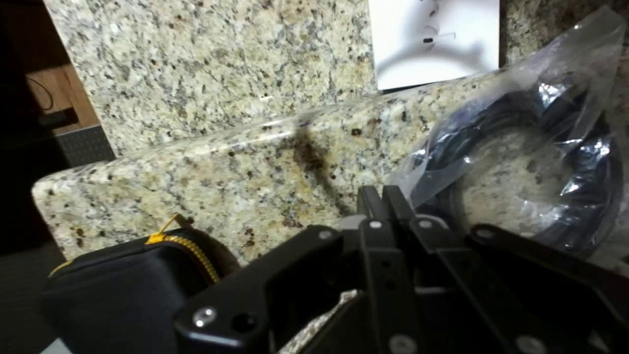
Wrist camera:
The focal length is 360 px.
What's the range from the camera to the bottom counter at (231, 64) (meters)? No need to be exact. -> 0.37
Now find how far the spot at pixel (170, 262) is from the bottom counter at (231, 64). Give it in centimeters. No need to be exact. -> 21
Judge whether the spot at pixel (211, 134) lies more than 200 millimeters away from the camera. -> yes
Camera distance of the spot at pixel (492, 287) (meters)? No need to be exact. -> 0.09
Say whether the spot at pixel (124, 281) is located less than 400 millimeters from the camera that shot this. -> yes
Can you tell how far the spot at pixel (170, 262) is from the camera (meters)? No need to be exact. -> 0.26
